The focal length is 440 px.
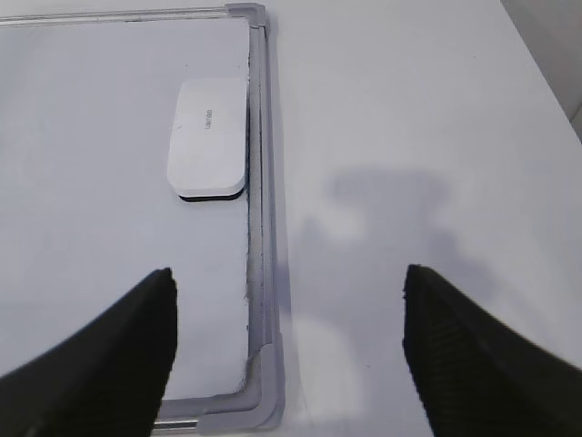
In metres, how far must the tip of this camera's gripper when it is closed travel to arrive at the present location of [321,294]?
0.21

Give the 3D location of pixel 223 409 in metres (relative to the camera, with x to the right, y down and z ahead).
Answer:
(-0.042, 0.124, 0.269)

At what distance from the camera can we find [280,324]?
0.32 m

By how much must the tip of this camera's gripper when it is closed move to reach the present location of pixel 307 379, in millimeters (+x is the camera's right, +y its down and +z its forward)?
(11, 91, 173)

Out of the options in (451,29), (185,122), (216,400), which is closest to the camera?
(216,400)

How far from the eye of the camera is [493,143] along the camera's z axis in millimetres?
416

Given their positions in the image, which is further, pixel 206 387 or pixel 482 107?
pixel 482 107

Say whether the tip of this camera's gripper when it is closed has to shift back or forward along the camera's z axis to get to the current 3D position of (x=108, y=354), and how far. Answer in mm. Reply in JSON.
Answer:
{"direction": "back", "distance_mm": 41}

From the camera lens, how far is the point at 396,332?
31.2 centimetres

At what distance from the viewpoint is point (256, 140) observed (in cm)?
40.7

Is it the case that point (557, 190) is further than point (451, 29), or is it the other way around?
point (451, 29)

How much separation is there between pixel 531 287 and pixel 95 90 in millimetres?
430

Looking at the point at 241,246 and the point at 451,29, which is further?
the point at 451,29

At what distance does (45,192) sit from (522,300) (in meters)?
0.38

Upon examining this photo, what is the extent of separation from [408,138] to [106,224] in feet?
0.90

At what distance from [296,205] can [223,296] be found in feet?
0.33

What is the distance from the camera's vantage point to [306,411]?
0.926ft

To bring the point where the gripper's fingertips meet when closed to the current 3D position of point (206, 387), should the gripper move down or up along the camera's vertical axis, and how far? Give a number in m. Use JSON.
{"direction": "down", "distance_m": 0.090}

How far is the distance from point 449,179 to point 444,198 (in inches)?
0.90

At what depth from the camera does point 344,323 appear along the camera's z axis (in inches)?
12.42

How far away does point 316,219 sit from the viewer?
0.37 meters

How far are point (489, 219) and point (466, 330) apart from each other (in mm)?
308

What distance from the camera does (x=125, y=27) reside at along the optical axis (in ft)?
1.70

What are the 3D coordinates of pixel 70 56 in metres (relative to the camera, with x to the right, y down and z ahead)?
(-0.240, -0.156, 0.486)

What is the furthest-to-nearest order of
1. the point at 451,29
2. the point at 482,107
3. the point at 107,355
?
the point at 451,29
the point at 482,107
the point at 107,355

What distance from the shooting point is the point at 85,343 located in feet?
0.27

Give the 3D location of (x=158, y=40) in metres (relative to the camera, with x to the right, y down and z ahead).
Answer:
(-0.151, -0.180, 0.503)
